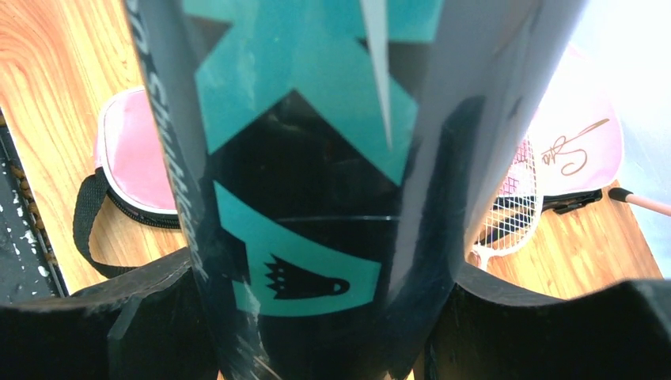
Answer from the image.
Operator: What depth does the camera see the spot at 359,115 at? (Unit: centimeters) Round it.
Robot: 5
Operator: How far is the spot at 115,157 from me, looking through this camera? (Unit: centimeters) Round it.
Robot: 23
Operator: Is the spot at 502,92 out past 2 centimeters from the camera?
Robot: yes
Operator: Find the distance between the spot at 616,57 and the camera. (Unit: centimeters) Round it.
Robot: 52
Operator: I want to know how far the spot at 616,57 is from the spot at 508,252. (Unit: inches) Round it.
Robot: 16
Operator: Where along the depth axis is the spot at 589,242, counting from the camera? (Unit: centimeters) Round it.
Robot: 47
